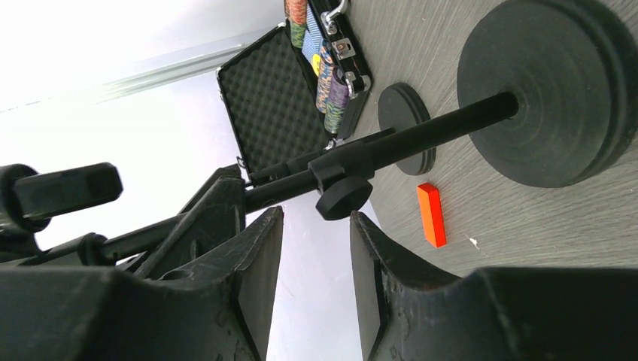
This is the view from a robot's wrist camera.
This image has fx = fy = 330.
<question>Which of the spot at pixel column 472, row 181 or the spot at pixel column 128, row 34 is the shorter distance from the camera? Answer in JSON.</question>
<answer>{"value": "spot at pixel column 472, row 181"}</answer>
<question>What's the distance to the spot at pixel column 146, row 55 from the camera position, in metres? Answer in JSON.</question>
<answer>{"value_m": 0.755}</answer>
<question>Between the spot at pixel column 154, row 156 and the spot at pixel column 274, row 329, what's the distance, in metres? Answer in JSON.</question>
<answer>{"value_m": 0.467}</answer>
<question>Need the closer of the spot at pixel column 568, row 251 and the spot at pixel column 274, row 329 to the camera. Answer in JSON.</question>
<answer>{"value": "spot at pixel column 568, row 251"}</answer>
<question>Distance of the spot at pixel column 495, row 104 from the lens, in metres? Answer in JSON.</question>
<answer>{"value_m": 0.183}</answer>
<question>How far does the spot at pixel column 154, row 156 lie from the point of view of this shot, in metres? Answer in JSON.</question>
<answer>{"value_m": 0.745}</answer>
